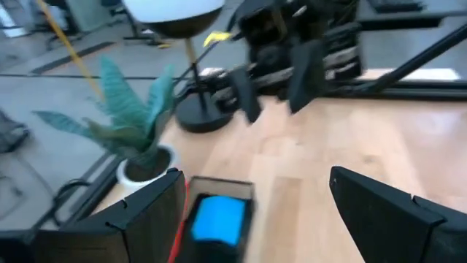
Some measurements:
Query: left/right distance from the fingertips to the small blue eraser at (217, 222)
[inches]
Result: Left by 1.4 in.
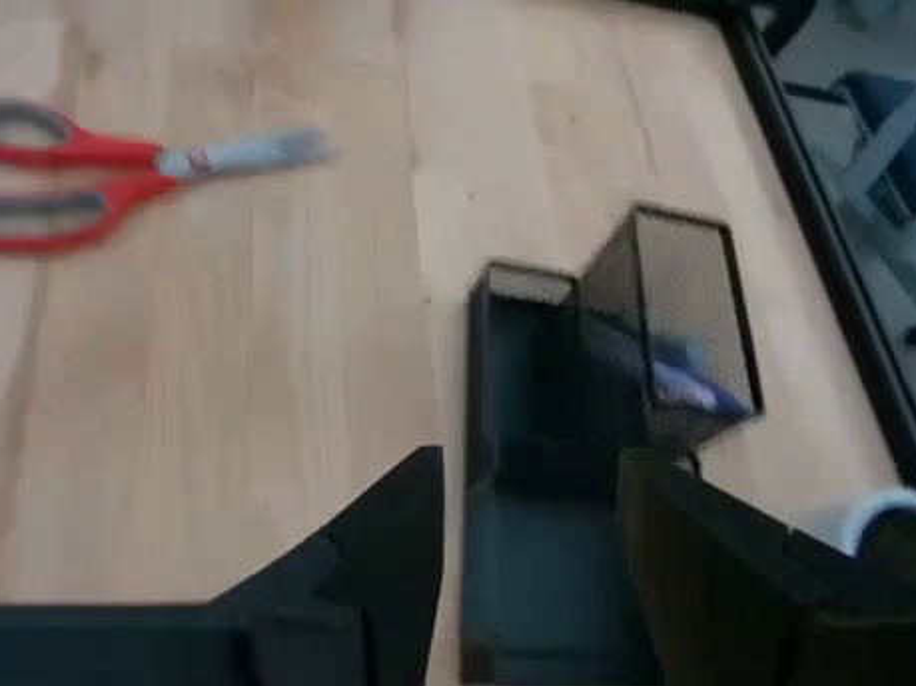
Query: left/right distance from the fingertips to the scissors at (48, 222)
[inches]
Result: Left by 8.5 in.
